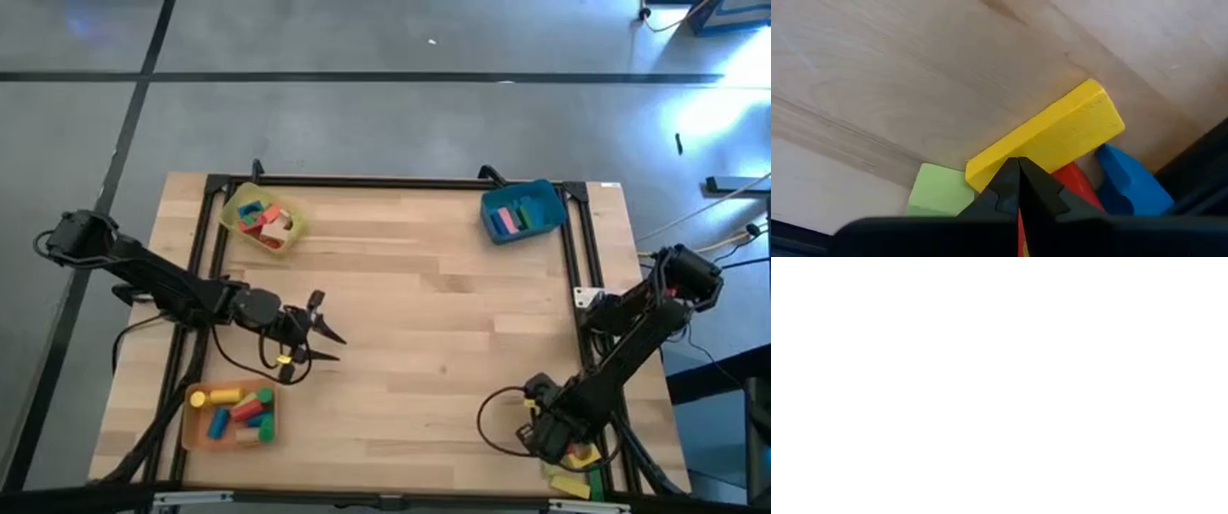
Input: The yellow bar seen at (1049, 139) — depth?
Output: about 0.104 m
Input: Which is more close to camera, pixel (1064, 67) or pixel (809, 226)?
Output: pixel (1064, 67)
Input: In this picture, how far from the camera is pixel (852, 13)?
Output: about 0.086 m
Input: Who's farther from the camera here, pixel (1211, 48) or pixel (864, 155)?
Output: pixel (864, 155)
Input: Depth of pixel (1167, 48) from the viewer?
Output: about 0.098 m
